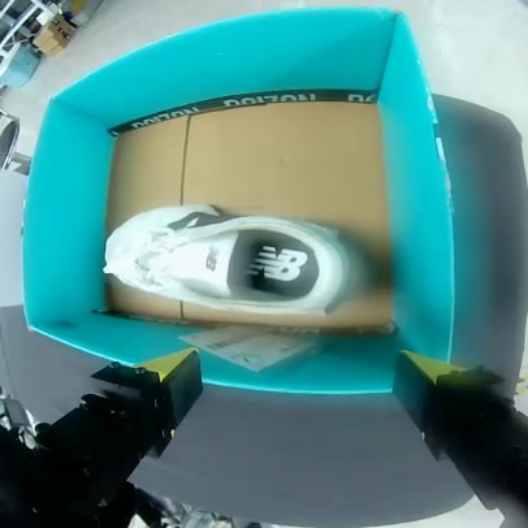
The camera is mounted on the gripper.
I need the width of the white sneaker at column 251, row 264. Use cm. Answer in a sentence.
A gripper closing on the white sneaker at column 251, row 264 needs an opening of about 8.0cm.
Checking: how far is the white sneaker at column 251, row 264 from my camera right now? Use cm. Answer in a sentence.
In camera coordinates, the white sneaker at column 251, row 264 has a depth of 25.0cm.
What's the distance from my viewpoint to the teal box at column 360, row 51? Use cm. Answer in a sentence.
The z-distance from the camera to the teal box at column 360, row 51 is 20.4cm.
